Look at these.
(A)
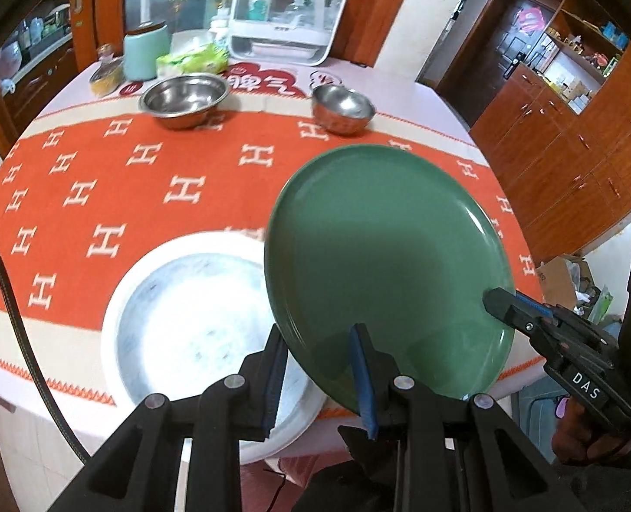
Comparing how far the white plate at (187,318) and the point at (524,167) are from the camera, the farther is the point at (524,167).
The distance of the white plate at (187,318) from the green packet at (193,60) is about 48.0 centimetres.
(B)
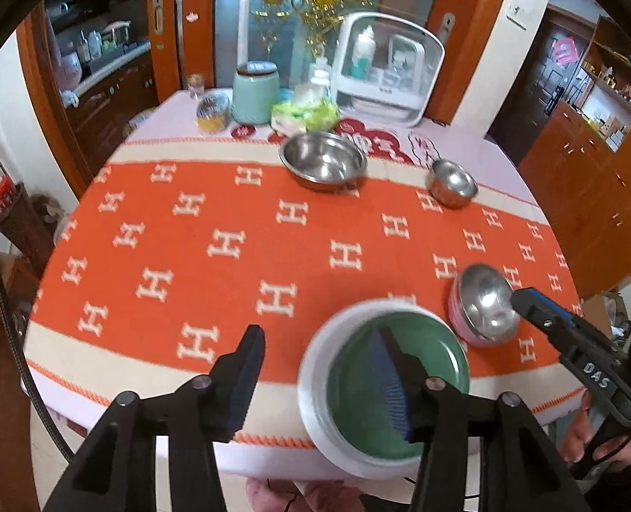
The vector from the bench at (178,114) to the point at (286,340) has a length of 62.7 centimetres.
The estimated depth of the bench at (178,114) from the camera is 56.1 centimetres.
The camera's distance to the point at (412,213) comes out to 46.0 centimetres.
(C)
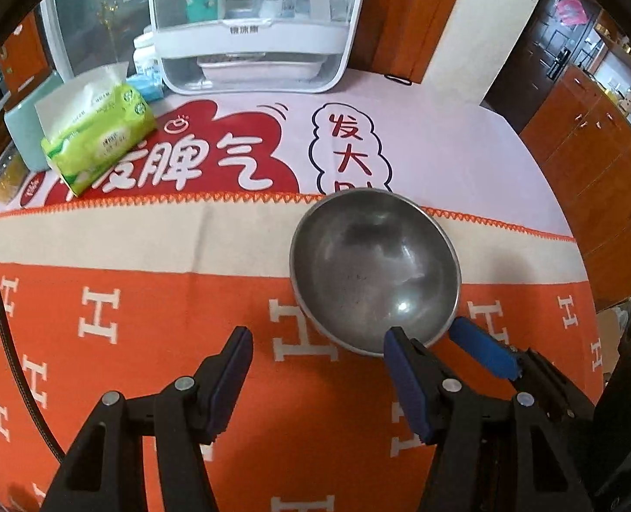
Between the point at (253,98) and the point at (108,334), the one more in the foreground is the point at (108,334).
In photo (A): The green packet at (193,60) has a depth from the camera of 37.6 centimetres.
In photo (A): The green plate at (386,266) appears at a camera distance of 15.4 centimetres.
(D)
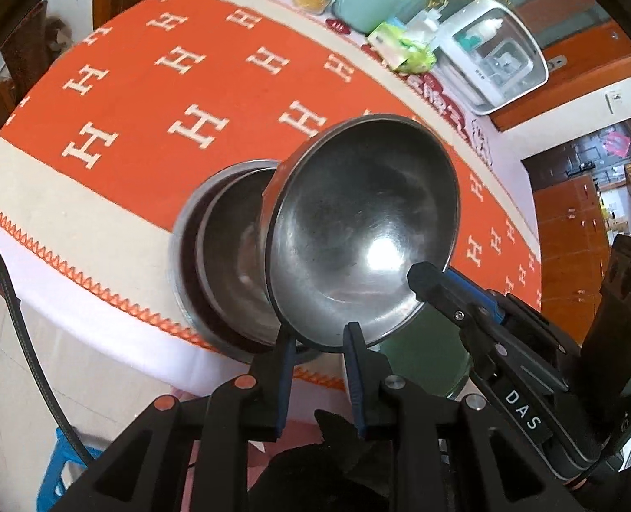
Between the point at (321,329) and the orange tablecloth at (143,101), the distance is 27.2 centimetres.
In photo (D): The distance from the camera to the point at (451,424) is 6.0 centimetres.
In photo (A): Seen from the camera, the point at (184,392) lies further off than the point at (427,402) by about 13.6 centimetres.
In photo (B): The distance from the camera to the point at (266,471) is 21.9 centimetres.
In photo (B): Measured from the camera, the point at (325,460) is 23.4 centimetres away.
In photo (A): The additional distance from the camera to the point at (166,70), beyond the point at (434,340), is 23.0 centimetres.
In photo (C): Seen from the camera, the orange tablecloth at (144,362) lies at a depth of 15.5 centimetres.
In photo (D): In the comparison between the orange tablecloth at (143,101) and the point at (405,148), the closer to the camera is the point at (405,148).
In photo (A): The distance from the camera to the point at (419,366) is 13.6 centimetres.
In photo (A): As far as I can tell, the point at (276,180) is 34.3 centimetres from the camera.
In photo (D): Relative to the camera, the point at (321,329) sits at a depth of 12.2 centimetres.
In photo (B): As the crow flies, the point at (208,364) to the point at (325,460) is 17.5 centimetres.
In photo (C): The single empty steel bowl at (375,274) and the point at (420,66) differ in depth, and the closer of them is the single empty steel bowl at (375,274).
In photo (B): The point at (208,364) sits 27.6 centimetres from the camera.
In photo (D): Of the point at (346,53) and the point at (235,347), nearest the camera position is the point at (235,347).
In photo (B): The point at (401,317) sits 29.5 centimetres from the camera.
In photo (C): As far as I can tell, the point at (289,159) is 25.7 centimetres from the camera.
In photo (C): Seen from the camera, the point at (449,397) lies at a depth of 6.9 centimetres.
